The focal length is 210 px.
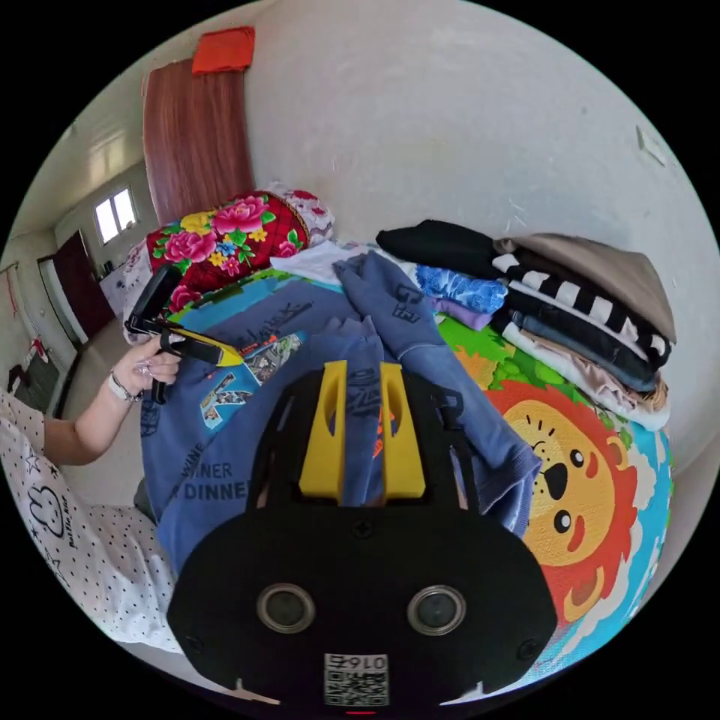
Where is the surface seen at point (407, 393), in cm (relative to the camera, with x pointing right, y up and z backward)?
(2.1, -1.2, -9.5)

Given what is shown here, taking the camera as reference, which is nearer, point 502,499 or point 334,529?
point 334,529

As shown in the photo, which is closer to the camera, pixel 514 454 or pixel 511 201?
pixel 514 454

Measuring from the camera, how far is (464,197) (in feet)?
1.62

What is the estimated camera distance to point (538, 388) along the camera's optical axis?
0.29 meters

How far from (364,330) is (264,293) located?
0.38m

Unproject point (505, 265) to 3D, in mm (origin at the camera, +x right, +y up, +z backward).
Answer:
(261, 184, -309)

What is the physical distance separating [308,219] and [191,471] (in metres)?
0.94

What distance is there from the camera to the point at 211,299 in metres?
0.57

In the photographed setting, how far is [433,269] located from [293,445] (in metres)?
0.44

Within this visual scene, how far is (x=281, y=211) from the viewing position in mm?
696

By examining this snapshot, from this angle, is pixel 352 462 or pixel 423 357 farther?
pixel 423 357

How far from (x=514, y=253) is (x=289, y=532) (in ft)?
1.61

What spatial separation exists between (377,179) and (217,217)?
0.69 m

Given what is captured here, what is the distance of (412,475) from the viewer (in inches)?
2.47

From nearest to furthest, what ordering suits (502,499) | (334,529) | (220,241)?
1. (334,529)
2. (502,499)
3. (220,241)

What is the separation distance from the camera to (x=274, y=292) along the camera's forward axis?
555mm

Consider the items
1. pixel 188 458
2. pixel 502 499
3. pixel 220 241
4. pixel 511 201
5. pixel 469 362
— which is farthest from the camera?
pixel 220 241

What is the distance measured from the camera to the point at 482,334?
1.298ft

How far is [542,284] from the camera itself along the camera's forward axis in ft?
0.88

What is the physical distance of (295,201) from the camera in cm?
73.0

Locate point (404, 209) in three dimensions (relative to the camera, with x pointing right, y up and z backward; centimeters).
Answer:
(15.5, 57.8, -64.9)

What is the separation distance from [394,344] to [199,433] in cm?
33.1
